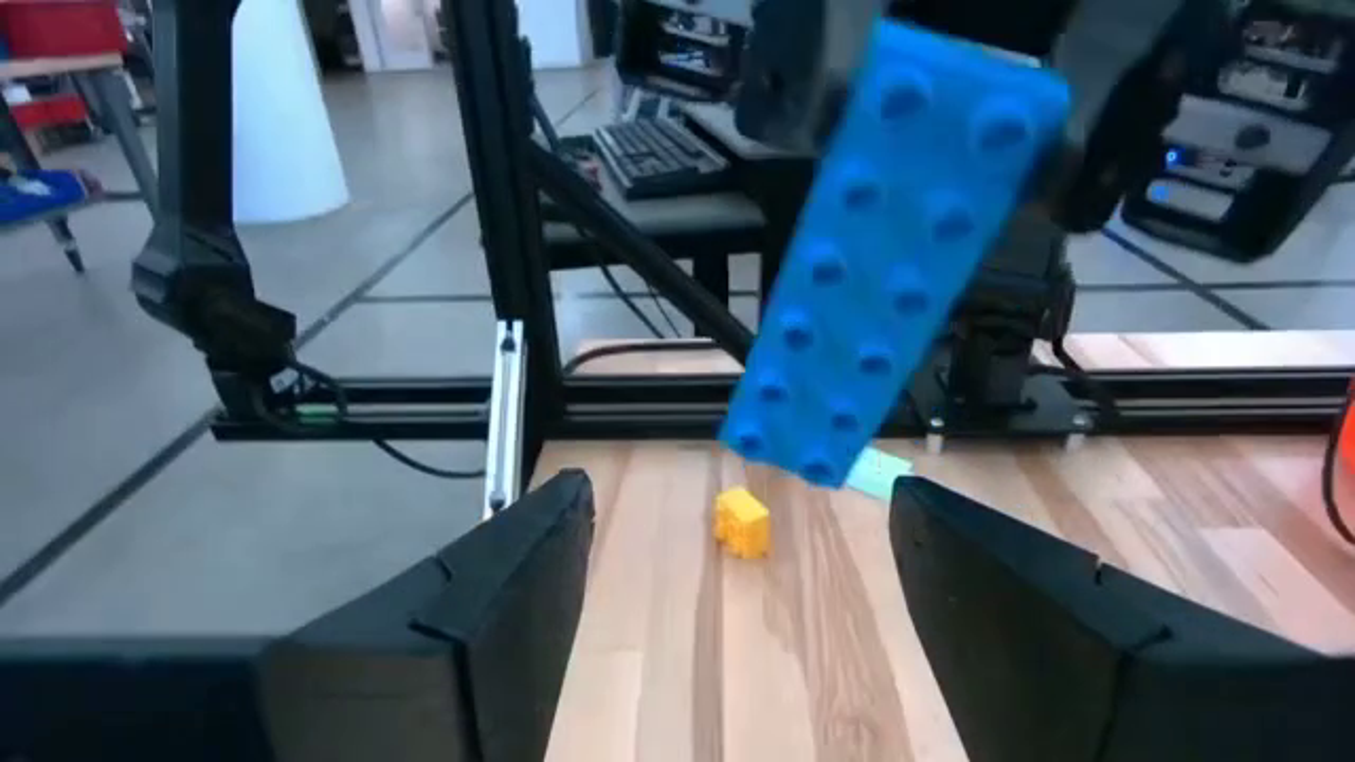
Question: How long does the blue block at column 953, row 119 measure from end to end? Tell me briefly.
Answer: Maybe 7.8 cm.

Question: Which is the more faraway one, the yellow block at column 742, row 515 or the blue block at column 953, row 119? Tell me briefly.
Answer: The more distant is the yellow block.

Question: How much is the width of the blue block at column 953, row 119? Tell me briefly.
Answer: Maybe 2.9 cm.

Question: Measure the width of the yellow block at column 742, row 515 from the image. Tell me briefly.
Answer: Something like 3.6 cm.

Question: How far are the blue block at column 953, row 119 and the yellow block at column 742, row 515 from each other? Tell me briefly.
Answer: Close to 34.9 cm.

